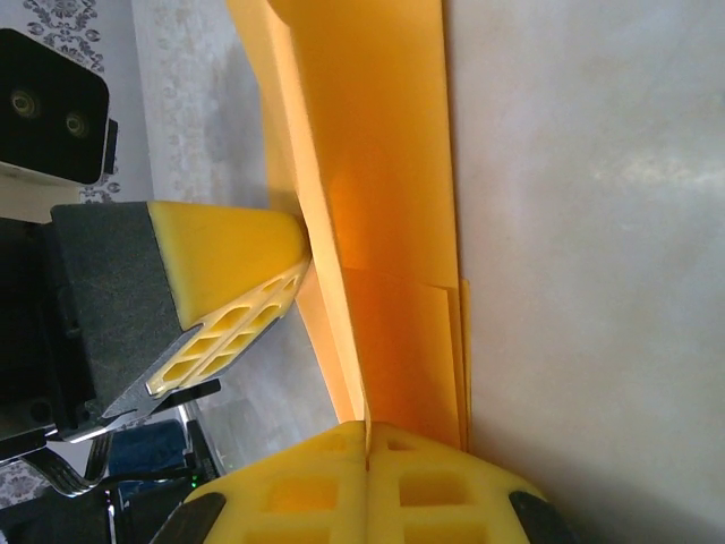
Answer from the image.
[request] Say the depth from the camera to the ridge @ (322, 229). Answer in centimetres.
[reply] By my estimate, the ridge @ (322, 229) is 10.1 centimeters from the camera.
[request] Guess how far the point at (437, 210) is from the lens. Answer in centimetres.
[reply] The range from the camera to the point at (437, 210) is 7.8 centimeters.
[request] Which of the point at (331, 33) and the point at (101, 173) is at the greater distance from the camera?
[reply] Measured from the camera, the farther of the point at (331, 33) and the point at (101, 173) is the point at (101, 173).
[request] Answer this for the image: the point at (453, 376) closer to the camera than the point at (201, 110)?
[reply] yes
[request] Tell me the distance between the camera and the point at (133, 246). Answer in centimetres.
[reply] From where the picture was taken, the point at (133, 246) is about 11.2 centimeters away.
